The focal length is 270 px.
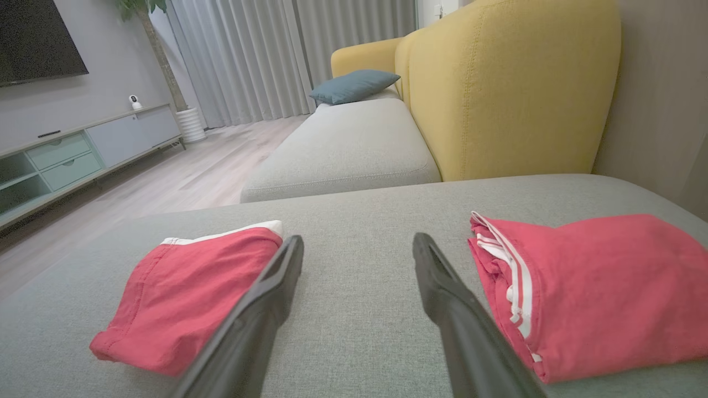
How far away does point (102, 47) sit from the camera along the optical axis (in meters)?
2.40

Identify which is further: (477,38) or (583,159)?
(583,159)

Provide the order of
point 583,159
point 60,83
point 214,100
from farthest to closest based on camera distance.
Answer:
1. point 214,100
2. point 60,83
3. point 583,159

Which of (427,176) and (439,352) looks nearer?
(439,352)

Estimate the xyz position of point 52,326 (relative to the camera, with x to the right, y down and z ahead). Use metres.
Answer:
(-0.393, 0.139, 0.333)

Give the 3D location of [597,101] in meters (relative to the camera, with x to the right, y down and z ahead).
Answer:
(0.468, -0.231, 0.505)

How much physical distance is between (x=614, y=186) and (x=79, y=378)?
764 mm

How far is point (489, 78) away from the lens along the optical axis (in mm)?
508

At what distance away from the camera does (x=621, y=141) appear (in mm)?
513

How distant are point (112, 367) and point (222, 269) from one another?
0.16 metres

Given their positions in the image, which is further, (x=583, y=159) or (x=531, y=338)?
(x=583, y=159)

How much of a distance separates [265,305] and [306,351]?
0.20 metres

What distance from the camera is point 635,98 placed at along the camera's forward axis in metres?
0.47

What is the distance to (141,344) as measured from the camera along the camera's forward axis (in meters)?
0.23

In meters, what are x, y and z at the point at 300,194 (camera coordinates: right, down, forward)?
(-0.143, -0.071, 0.722)

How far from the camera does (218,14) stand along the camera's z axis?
3.22 m

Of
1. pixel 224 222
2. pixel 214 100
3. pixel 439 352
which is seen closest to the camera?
pixel 439 352

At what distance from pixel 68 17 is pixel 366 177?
3.25 meters

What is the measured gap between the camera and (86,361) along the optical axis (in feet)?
0.92

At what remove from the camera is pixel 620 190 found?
0.41 metres

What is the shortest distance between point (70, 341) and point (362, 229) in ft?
1.26

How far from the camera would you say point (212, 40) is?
11.081ft

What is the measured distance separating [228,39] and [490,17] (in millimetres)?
3920
